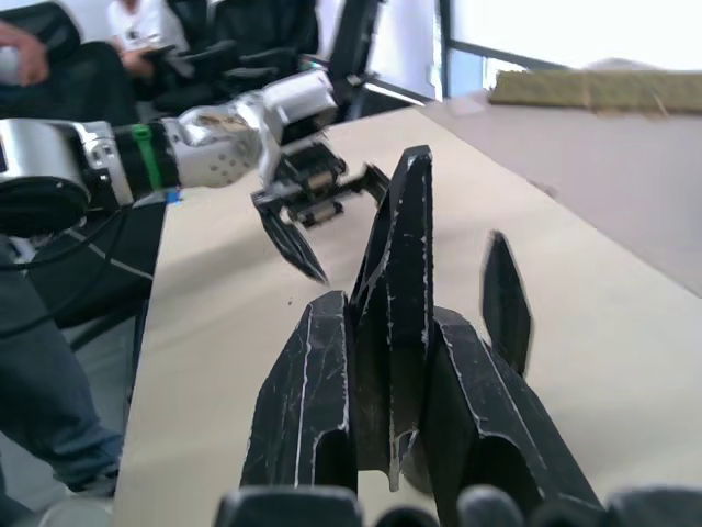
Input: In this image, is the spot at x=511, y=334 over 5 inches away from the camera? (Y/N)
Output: Y
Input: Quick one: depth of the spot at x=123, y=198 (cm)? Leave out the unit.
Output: 33.4
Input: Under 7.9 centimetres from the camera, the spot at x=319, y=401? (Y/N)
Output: Y
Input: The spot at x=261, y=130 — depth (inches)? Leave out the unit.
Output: 13.6
